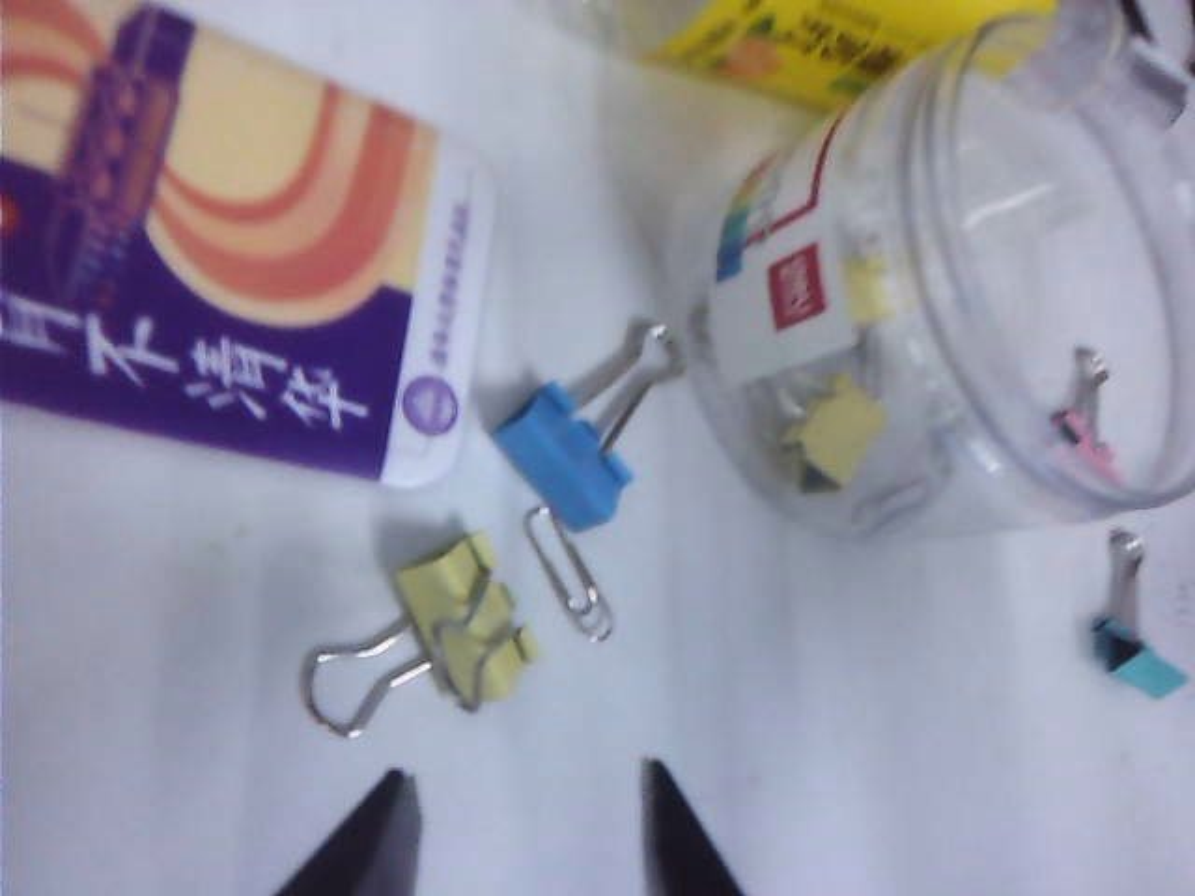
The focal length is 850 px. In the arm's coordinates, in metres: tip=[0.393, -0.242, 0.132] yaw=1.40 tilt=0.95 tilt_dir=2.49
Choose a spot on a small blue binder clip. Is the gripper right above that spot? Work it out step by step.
Small blue binder clip: pixel (562, 456)
Where the gripper would land: (376, 762)
Gap right in the image ≈ 0.024 m
Gap up in the image ≈ 0.053 m
Image right, in the arm's axes = (cos(yaw), sin(yaw)) = (cos(1.40), sin(1.40)) = (0.170, 0.985)
Image up, in the arm's axes = (-sin(yaw), cos(yaw)) = (-0.985, 0.170)
Move = gap right × image right + gap up × image up = 0.024 × (0.170, 0.985) + 0.053 × (-0.985, 0.170) = (-0.048, 0.033) m
Goal = tip + move = (0.393, -0.242) + (-0.048, 0.033) = (0.345, -0.209) m
Distance to move = √((-0.048)² + 0.033²) = 0.058 m
Lined up (within 0.02 m)? 0.058 ≥ 0.02, so no
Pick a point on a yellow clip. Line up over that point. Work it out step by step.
Yellow clip: pixel (828, 447)
Where the gripper would land: (376, 762)
Gap right in the image ≈ 0.077 m
Gap up in the image ≈ 0.061 m
Image right, in the arm's axes = (cos(yaw), sin(yaw)) = (cos(1.40), sin(1.40)) = (0.170, 0.985)
Image up, in the arm's axes = (-sin(yaw), cos(yaw)) = (-0.985, 0.170)
Move = gap right × image right + gap up × image up = 0.077 × (0.170, 0.985) + 0.061 × (-0.985, 0.170) = (-0.047, 0.086) m
Goal = tip + move = (0.393, -0.242) + (-0.047, 0.086) = (0.346, -0.156) m
Distance to move = √((-0.047)² + 0.086²) = 0.098 m
Lined up before moving (within 0.02 m)? 0.098 ≥ 0.02, so no
